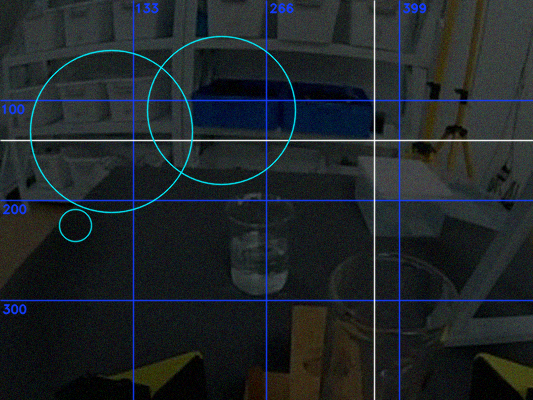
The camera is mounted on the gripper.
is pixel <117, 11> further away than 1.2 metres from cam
Yes
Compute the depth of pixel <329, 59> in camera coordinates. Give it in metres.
About 2.12 metres
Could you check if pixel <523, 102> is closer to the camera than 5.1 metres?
Yes
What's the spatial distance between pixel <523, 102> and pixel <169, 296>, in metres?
About 2.58 metres
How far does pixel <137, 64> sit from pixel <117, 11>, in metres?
About 0.57 metres
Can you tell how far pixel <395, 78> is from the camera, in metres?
About 2.11 metres
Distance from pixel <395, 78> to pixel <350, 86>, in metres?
About 0.28 metres
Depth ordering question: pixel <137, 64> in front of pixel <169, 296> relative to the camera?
No
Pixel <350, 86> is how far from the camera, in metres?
About 2.18 metres
